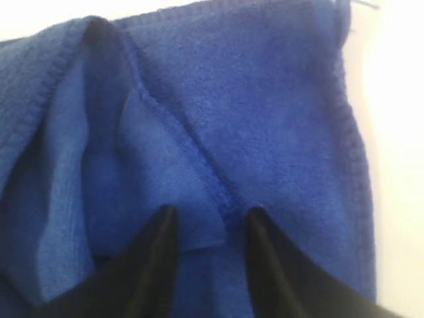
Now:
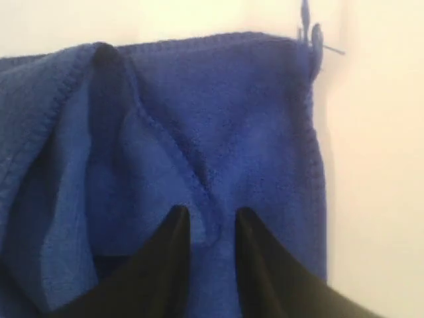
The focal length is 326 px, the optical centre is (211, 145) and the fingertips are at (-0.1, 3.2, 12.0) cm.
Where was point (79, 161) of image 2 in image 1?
[73, 153]
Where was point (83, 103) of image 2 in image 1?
[77, 87]
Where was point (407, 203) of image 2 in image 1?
out of view
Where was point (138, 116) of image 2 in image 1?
[141, 99]
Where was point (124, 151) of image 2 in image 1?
[126, 140]
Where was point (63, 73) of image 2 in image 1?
[51, 54]
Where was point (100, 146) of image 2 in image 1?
[99, 133]
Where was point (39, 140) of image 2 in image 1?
[26, 131]
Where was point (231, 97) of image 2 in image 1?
[245, 70]
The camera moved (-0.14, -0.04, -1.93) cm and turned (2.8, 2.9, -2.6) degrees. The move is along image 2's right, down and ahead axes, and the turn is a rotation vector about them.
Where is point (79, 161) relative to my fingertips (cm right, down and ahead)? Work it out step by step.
Same point in image 1: (73, 153)
Lens distortion: small
Corrected for the turn = (73, 153) rotated by (-2.8, -2.9, 2.6) degrees = (52, 163)
Shift in x = 52 - 79 = -27 px
Pixels from centre = 52 - 211 = -159 px
Depth = (focal length · move right - pixels from centre · move ahead) / shift = (326 · (-0.14) - (-159) · (-1.93)) / (-27) = (-45.64 - 306.87) / (-27) = -352.51 / (-27) = 13.1 cm
Right of the camera = (x - centre x) · depth / focal length = (79 - 211) · 13.1 / 326 = -5.3 cm
Down from the camera = (y - centre y) · depth / focal length = (161 - 145) · 13.1 / 326 = 0.6 cm
Offset = (right, down, depth) - fingertips = (-5.3, 0.6, 13.1) - (-0.1, 3.2, 12.0) = (-5.2, -2.6, 1.1) cm
Between the fingers? no
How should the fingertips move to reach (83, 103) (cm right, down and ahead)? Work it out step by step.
Same point in image 1: (77, 87)
Lens distortion: small
Corrected for the turn = (77, 87) rotated by (-2.8, -2.9, 2.6) degrees = (61, 96)
Shift in x = 61 - 83 = -22 px
Pixels from centre = 61 - 211 = -150 px
Depth = (focal length · move right - pixels from centre · move ahead) / shift = (326 · (-0.14) - (-150) · (-1.93)) / (-22) = (-45.64 - 289.5) / (-22) = -335.14 / (-22) = 15.2 cm
Right of the camera = (x - centre x) · depth / focal length = (83 - 211) · 15.2 / 326 = -6.0 cm
Down from the camera = (y - centre y) · depth / focal length = (103 - 145) · 15.2 / 326 = -2.0 cm
Offset = (right, down, depth) - fingertips = (-6.0, -2.0, 15.2) - (-0.1, 3.2, 12.0) = (-5.9, -5.2, 3.2) cm
Between the fingers? no
